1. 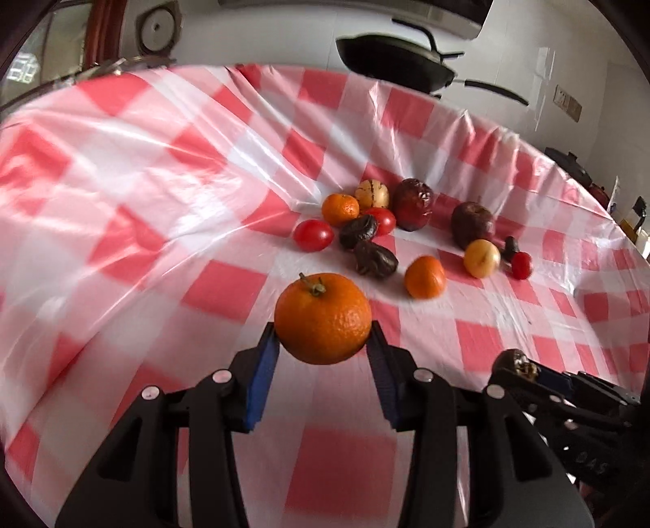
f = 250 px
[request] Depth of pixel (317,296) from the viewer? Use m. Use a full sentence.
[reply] The distance from the camera to pixel (317,296) is 0.103 meters.
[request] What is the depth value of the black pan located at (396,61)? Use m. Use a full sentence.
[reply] In this image, the depth of the black pan located at (396,61) is roughly 0.372 meters.
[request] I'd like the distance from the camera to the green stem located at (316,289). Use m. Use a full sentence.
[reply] The camera's distance to the green stem located at (316,289) comes out to 0.103 meters.
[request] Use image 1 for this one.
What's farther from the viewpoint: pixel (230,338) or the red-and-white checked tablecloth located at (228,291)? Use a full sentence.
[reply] Comparing pixel (230,338) with the red-and-white checked tablecloth located at (228,291), the object at greater depth is the red-and-white checked tablecloth located at (228,291).
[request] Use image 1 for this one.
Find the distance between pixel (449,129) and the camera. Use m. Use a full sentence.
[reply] The camera is separated from pixel (449,129) by 0.252 meters.
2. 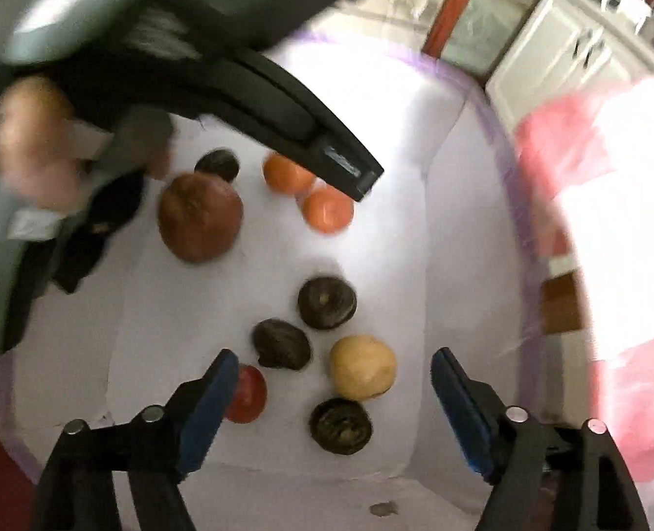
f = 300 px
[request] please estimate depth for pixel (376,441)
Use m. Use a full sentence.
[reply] Pixel (376,441) appears at a camera distance of 0.189 meters.
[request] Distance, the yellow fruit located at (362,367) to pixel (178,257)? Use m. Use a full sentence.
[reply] The actual distance between the yellow fruit located at (362,367) and pixel (178,257) is close to 0.156 meters.
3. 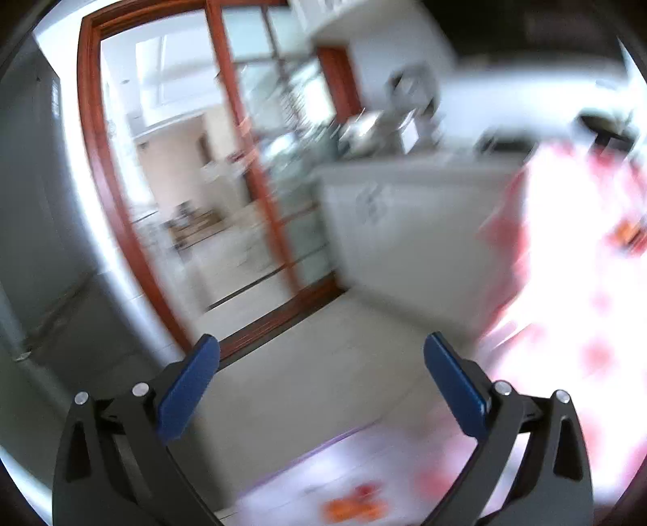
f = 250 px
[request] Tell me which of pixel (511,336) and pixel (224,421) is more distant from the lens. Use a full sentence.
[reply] Between pixel (511,336) and pixel (224,421), the more distant from the lens is pixel (224,421).
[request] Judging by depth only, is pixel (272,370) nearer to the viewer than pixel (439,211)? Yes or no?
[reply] no
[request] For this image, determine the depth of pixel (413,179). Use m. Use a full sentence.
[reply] Pixel (413,179) appears at a camera distance of 0.769 meters.
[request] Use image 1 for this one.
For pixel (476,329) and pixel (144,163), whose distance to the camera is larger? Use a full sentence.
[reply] Out of pixel (476,329) and pixel (144,163), the one further from the camera is pixel (476,329).
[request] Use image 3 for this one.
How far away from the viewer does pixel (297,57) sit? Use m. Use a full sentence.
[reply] The distance between the lens and pixel (297,57) is 1.129 meters.
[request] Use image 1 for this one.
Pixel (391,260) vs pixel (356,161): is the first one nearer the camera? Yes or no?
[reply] yes
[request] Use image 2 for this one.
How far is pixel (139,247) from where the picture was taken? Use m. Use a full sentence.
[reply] The camera sees pixel (139,247) at a depth of 0.212 meters.
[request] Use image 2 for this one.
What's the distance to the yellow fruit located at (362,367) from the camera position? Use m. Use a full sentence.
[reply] The estimated depth of the yellow fruit located at (362,367) from the camera is 0.183 meters.
